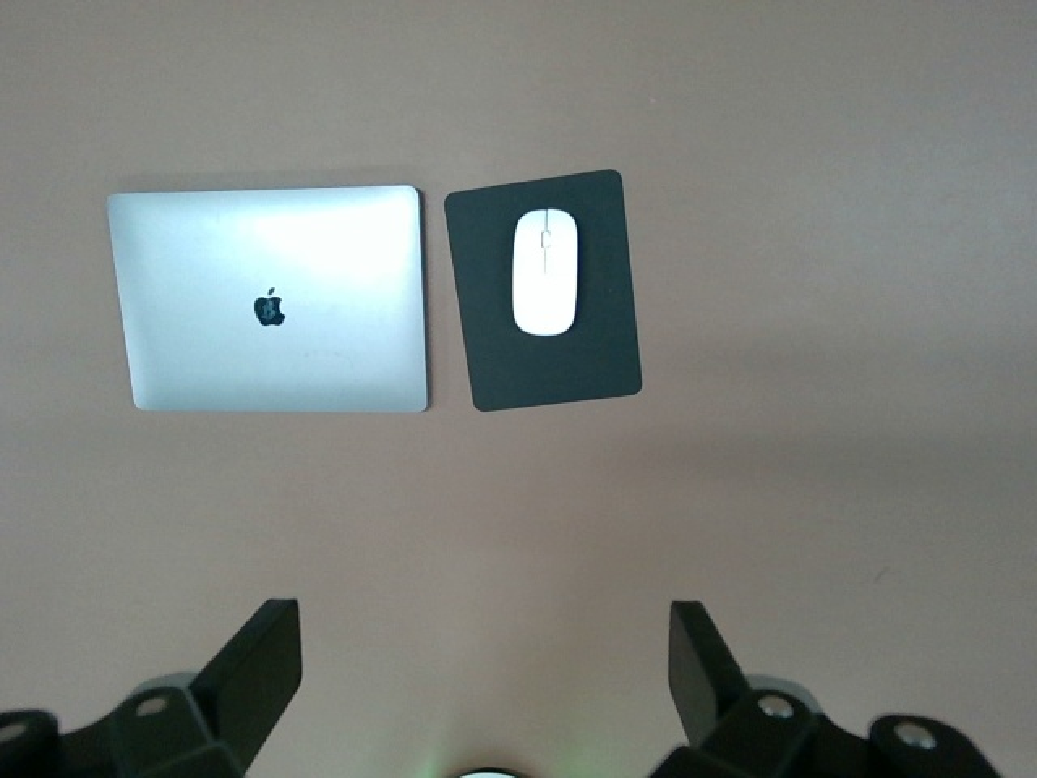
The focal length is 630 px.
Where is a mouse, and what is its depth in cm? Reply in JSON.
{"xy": [545, 260], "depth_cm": 57.2}
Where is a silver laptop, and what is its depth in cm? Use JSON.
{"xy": [268, 299], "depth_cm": 59.9}
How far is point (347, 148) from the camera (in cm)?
57.6
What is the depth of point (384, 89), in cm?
56.4
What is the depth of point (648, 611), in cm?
64.6
